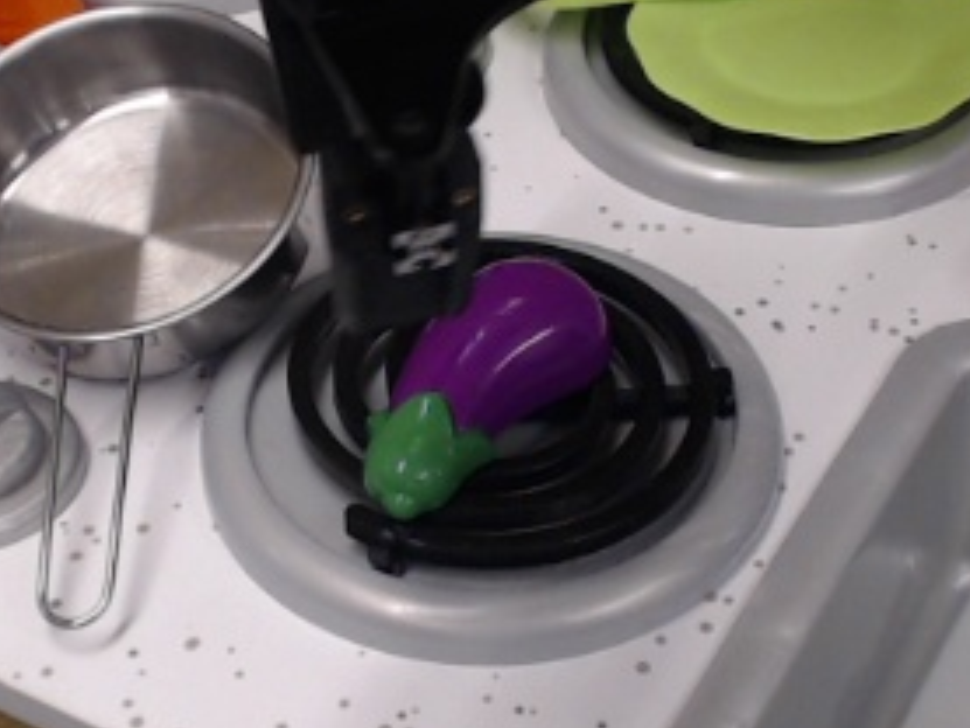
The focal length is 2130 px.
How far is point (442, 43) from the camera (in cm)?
36.9
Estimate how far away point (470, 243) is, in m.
0.389
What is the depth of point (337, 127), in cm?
44.7
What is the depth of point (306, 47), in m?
0.428
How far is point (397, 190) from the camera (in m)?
0.373
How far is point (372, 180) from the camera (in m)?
0.370
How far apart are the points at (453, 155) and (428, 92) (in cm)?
1.5
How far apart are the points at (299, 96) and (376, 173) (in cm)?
7.5
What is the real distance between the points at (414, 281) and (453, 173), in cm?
3.6
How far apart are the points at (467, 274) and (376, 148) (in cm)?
3.8
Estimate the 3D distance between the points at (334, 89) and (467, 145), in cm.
7.3
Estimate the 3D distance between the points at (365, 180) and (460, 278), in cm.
4.3
